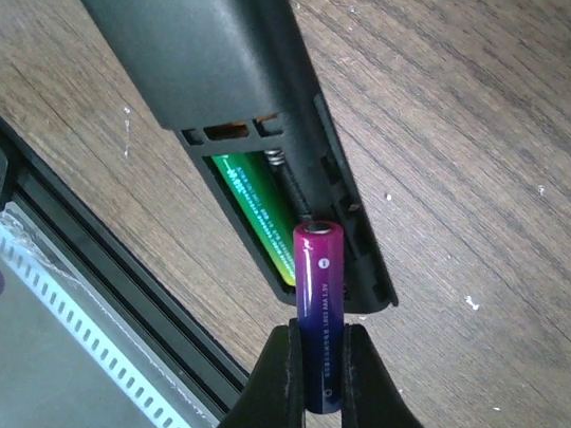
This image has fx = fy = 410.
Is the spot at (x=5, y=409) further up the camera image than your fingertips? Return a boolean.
false
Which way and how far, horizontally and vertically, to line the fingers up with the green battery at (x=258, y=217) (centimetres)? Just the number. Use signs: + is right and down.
-1.9, -2.8
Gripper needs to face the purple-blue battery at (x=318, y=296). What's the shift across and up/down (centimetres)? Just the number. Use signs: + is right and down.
-0.5, -1.9
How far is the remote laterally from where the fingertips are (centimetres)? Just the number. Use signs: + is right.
-2.4
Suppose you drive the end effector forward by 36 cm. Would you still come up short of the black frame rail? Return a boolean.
false
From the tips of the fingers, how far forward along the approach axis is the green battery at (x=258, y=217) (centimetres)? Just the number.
1.2
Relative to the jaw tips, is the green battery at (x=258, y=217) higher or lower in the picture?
higher
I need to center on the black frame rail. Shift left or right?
left
